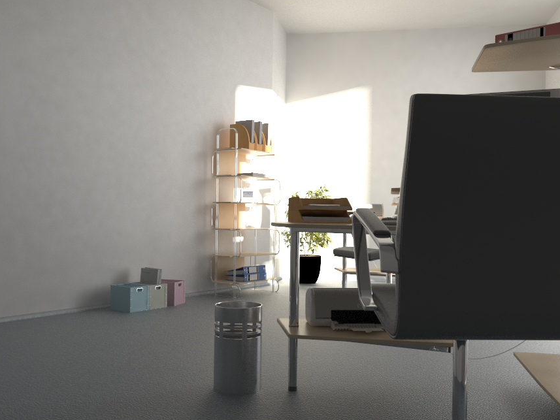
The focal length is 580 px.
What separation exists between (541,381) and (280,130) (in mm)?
4971

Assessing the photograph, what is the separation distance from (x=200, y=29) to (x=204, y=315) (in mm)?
2746

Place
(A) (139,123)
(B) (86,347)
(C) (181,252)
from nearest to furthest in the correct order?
(B) (86,347)
(A) (139,123)
(C) (181,252)

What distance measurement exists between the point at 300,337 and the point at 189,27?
3.87 metres

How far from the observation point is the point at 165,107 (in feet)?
16.9

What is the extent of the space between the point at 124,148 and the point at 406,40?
3.78m

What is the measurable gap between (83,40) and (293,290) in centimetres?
303

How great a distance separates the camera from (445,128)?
1.33 meters

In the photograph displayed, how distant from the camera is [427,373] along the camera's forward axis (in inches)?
111

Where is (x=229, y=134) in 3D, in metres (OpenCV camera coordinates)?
(-0.51, -0.75, 5.81)

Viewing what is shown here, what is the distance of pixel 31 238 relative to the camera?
4174 millimetres

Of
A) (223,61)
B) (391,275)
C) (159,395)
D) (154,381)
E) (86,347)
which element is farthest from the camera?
(223,61)

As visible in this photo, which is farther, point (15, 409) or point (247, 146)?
point (247, 146)

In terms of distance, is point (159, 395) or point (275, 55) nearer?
point (159, 395)

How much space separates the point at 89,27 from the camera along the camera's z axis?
14.9ft

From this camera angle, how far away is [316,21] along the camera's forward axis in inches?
262

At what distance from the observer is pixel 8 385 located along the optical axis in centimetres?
254

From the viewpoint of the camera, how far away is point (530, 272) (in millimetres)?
1412

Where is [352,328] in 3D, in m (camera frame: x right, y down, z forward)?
(0.30, 0.49, 2.38)

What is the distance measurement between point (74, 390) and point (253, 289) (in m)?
3.50

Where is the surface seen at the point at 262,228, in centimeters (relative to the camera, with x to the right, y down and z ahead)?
(-17, 18, 557)

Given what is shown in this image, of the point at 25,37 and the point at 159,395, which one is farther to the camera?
the point at 25,37

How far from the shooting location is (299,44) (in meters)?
7.11
